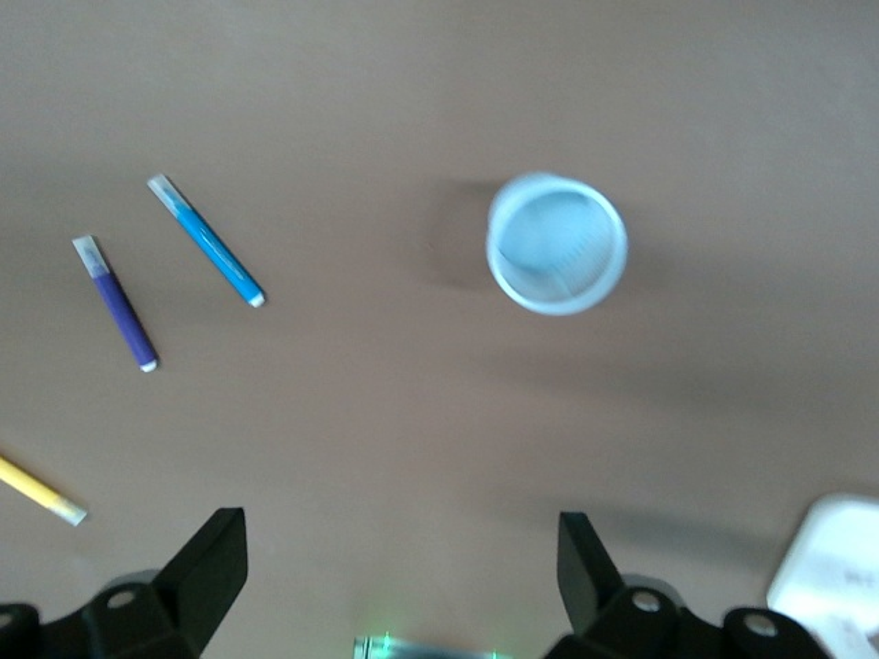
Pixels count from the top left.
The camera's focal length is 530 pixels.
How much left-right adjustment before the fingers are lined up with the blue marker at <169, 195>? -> 21.8 cm left.
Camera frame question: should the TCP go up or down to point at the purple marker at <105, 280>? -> Up.
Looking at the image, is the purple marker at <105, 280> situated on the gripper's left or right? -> Left.
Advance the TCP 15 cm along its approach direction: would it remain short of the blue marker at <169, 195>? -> Yes.
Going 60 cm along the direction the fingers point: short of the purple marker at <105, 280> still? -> No.
